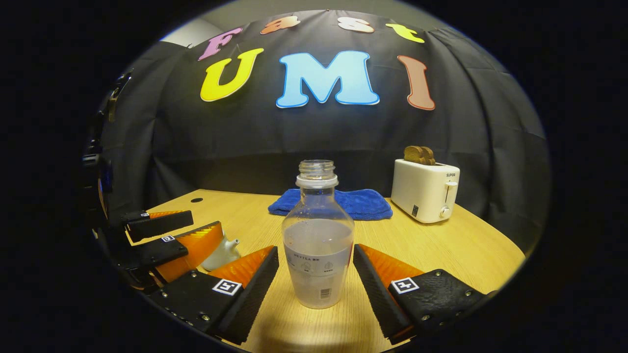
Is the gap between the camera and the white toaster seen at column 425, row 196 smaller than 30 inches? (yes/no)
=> yes
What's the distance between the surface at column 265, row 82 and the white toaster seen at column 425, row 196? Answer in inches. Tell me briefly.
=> Just about 25.2 inches.
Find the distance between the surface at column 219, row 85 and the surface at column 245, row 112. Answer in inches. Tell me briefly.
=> ~9.6 inches
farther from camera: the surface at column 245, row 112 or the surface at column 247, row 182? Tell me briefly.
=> The surface at column 247, row 182, by depth.
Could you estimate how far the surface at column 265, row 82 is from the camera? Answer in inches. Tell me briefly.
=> I'd say 17.3 inches.
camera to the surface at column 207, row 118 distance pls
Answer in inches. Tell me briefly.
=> I'd estimate 19.3 inches.
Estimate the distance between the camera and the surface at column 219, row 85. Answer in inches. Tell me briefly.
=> About 17.5 inches.
